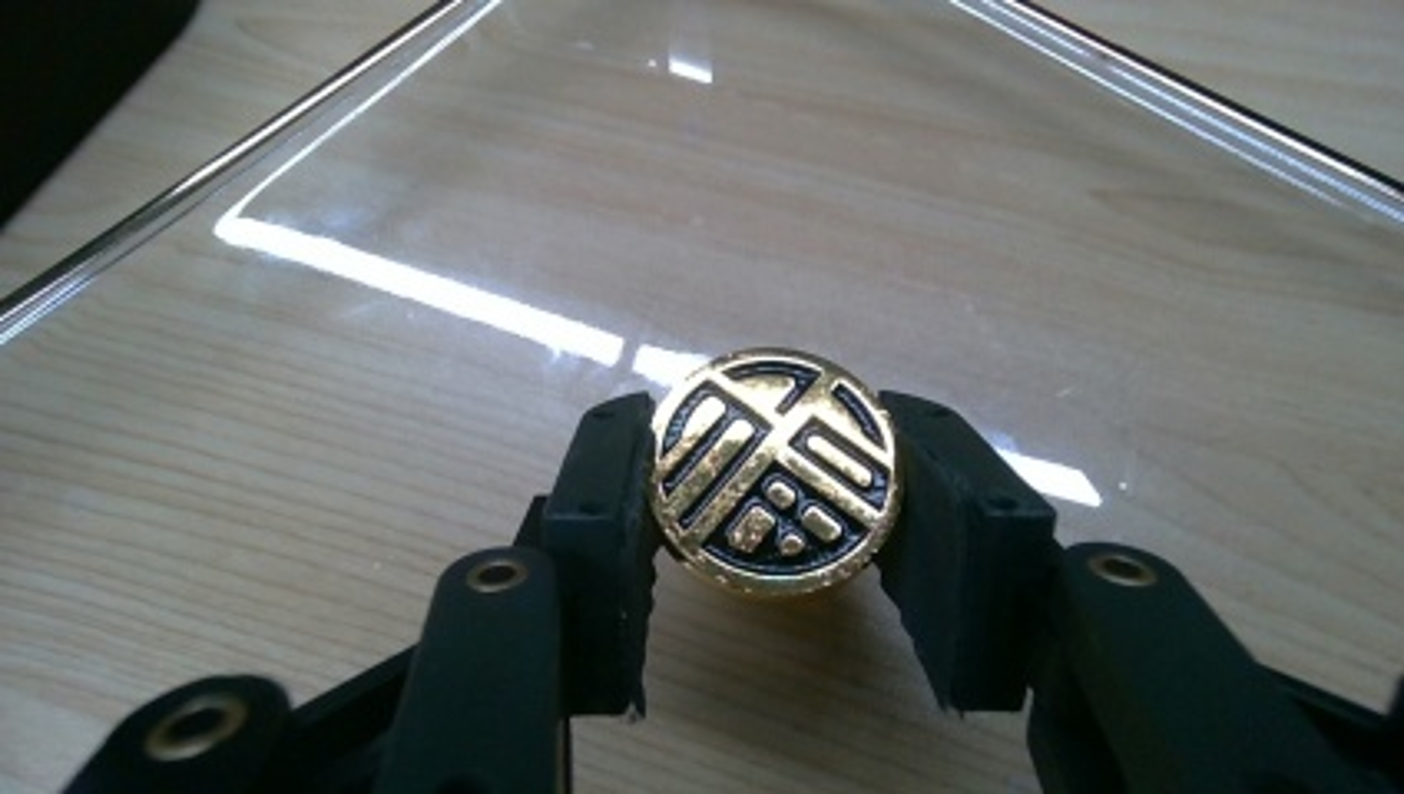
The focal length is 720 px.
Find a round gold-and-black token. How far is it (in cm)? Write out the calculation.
Position in the image: (779, 468)
Edges: (772, 348), (782, 592)
Span in the image = sqrt((782 - 772)**2 + (592 - 348)**2) = 244 px
True span ~ 3.1 cm
Distance from the camera = focal length * true span / span in the image = 720 * 3.1 / 244 = 9.1 cm
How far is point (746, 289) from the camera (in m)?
0.150
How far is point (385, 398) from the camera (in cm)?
14.2
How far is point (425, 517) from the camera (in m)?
0.131
